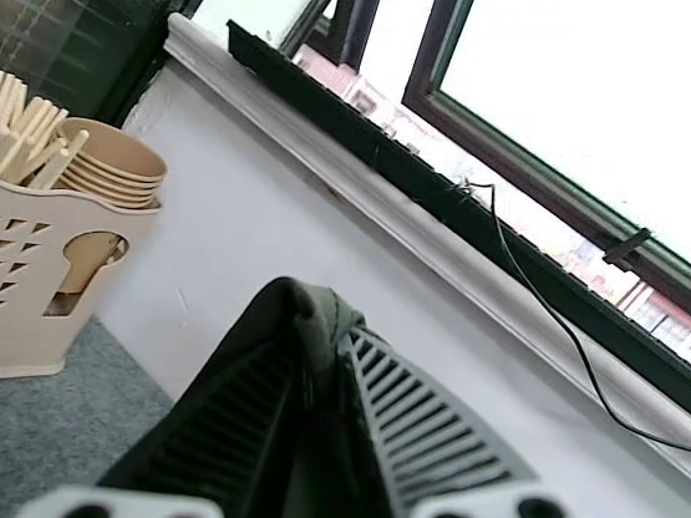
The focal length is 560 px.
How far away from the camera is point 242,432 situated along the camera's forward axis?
0.314ft

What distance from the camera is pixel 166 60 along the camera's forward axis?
63.7 cm

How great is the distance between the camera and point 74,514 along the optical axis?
0.072 m

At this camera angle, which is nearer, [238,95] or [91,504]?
[91,504]

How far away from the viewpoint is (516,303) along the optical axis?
49.6 cm

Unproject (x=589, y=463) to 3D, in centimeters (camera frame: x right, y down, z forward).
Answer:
(20.8, 17.4, 49.0)

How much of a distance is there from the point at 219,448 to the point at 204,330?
531 mm

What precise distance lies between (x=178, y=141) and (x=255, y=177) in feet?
0.344

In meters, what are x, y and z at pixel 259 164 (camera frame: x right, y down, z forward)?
(-0.091, -0.100, 0.600)

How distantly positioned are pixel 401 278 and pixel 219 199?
0.711 feet

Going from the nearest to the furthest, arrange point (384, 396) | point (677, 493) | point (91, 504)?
1. point (91, 504)
2. point (384, 396)
3. point (677, 493)

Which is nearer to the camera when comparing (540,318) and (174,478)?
(174,478)

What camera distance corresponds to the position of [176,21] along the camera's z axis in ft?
2.025

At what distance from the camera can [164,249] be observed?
625 mm

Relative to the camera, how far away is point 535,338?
492 mm

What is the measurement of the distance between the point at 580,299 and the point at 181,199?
1.369 ft

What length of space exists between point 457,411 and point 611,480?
0.465 metres

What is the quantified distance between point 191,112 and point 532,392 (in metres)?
0.455

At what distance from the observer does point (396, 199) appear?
532mm

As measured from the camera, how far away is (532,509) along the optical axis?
0.079 metres

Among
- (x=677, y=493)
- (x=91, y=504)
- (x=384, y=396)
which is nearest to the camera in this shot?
(x=91, y=504)

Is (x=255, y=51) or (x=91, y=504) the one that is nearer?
(x=91, y=504)

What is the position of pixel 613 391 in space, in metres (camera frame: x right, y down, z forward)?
(0.219, 0.108, 0.469)
